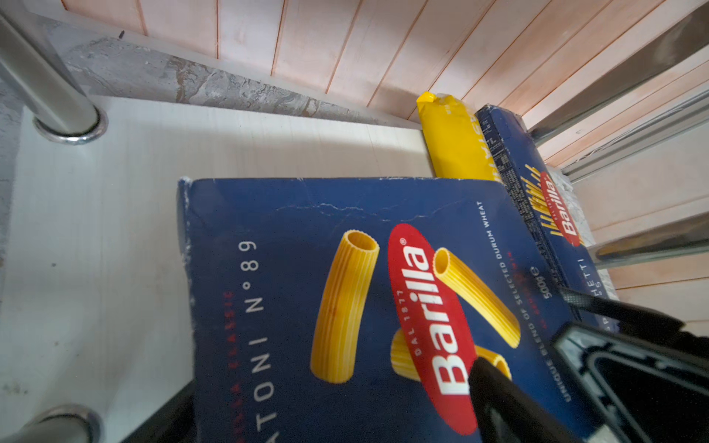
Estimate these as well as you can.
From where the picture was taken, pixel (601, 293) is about 25.1 centimetres away.
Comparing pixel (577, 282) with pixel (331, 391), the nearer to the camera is pixel (331, 391).
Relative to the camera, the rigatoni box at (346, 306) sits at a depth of 9.7 centimetres.
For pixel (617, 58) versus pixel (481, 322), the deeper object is pixel (617, 58).
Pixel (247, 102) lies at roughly 27.5 centimetres from the camera.
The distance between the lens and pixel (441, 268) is 12.6 centimetres.
